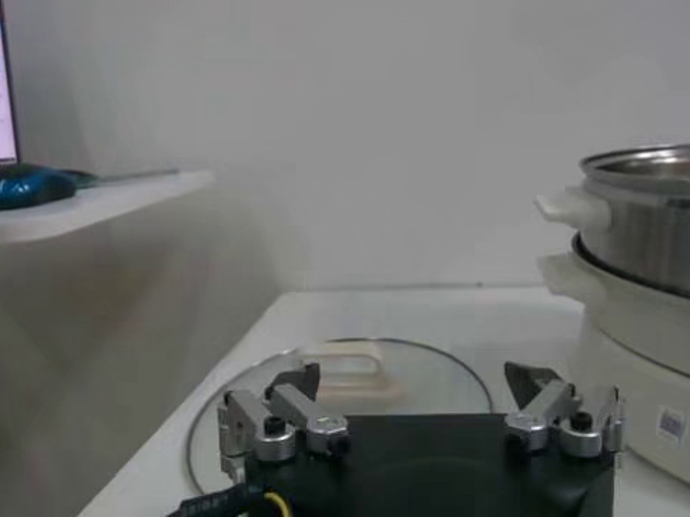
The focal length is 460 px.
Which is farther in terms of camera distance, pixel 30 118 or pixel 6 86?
pixel 30 118

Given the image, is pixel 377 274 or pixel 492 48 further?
pixel 377 274

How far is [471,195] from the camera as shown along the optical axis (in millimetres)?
672

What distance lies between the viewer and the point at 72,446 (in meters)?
0.962

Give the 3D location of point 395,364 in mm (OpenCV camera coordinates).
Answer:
(57, 117, 508)

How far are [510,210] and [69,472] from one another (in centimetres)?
100.5

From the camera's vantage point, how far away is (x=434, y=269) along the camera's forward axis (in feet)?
2.349

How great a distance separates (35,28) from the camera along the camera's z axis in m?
0.726

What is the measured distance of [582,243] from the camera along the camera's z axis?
1.206 ft

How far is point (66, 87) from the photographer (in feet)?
2.437

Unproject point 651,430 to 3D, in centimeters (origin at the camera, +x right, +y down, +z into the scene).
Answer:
(21.9, 12.3, 30.7)

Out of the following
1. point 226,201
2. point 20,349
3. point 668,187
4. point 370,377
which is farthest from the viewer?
point 20,349

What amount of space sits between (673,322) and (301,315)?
48.6 centimetres

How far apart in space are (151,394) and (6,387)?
295 mm

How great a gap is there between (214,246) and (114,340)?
27.5 cm

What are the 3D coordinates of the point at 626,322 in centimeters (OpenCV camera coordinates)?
(20.3, 4.6, 31.4)

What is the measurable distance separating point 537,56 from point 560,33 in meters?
0.039

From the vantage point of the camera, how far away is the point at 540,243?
672mm

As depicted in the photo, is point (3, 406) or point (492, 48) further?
point (3, 406)

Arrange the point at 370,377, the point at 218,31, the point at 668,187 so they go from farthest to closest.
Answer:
the point at 218,31, the point at 370,377, the point at 668,187

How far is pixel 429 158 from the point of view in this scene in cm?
66.7

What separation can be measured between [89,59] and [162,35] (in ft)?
0.406

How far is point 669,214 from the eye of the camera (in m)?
0.265
